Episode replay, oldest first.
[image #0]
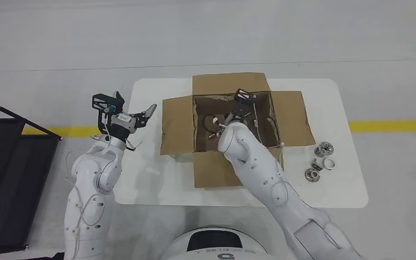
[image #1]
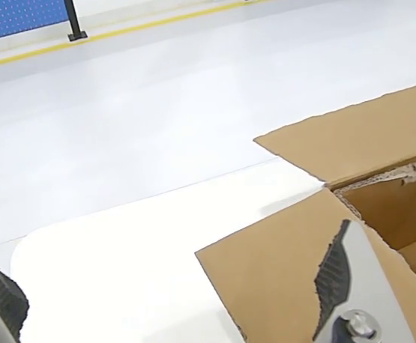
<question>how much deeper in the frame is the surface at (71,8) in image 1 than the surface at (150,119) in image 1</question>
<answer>0.69 metres</answer>
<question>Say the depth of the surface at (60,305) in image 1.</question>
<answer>0.39 metres</answer>
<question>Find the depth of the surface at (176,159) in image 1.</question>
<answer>1.59 metres</answer>
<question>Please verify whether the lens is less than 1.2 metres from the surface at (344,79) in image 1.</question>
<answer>no</answer>
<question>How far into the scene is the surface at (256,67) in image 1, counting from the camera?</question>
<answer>2.20 metres</answer>
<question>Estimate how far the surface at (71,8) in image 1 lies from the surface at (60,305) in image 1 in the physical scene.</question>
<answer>2.62 metres</answer>
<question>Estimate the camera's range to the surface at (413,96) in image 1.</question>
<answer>0.43 metres</answer>
